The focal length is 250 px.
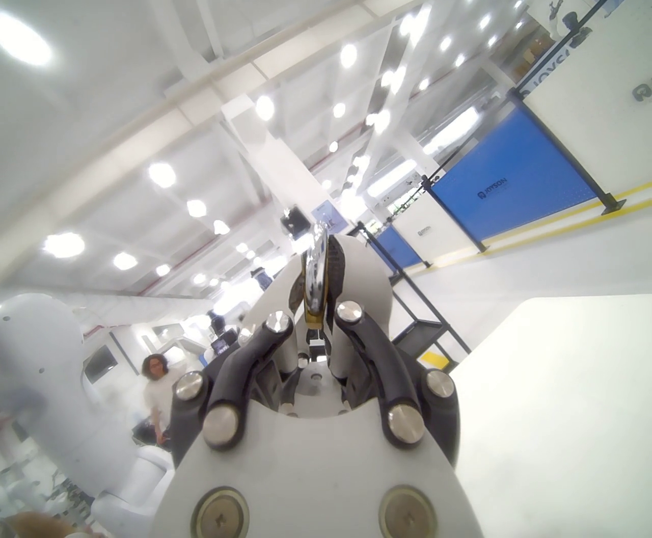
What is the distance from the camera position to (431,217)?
3.485 metres

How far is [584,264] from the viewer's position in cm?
147.3

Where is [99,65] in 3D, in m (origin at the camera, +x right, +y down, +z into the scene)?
(-2.300, -1.961, 2.221)

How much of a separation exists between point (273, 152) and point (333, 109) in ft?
5.726

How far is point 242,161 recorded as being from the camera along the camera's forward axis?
4492 mm

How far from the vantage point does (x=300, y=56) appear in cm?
310.4

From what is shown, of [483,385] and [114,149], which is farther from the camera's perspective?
[114,149]

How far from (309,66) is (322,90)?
1.851 ft

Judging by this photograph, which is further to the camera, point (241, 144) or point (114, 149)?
point (241, 144)

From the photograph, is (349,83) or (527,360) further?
(349,83)

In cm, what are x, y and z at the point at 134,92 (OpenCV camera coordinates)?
(-222.8, -193.4, 266.9)

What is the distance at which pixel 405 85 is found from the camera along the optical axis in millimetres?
4759

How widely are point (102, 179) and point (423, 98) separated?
6.302m

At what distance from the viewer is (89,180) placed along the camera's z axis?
2795mm

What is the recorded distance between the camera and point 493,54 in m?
5.340

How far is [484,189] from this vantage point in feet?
8.176

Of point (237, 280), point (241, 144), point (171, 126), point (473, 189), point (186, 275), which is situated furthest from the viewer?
point (237, 280)

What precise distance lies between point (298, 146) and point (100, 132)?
3.138 metres

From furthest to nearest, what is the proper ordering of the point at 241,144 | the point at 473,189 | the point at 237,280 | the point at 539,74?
the point at 237,280 > the point at 241,144 > the point at 473,189 > the point at 539,74

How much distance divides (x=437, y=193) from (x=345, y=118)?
9.820 feet

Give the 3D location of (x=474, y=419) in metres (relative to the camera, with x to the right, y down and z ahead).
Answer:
(0.254, 0.273, 0.402)

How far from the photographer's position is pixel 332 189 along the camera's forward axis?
664.1 cm

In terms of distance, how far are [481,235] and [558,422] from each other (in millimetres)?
3099
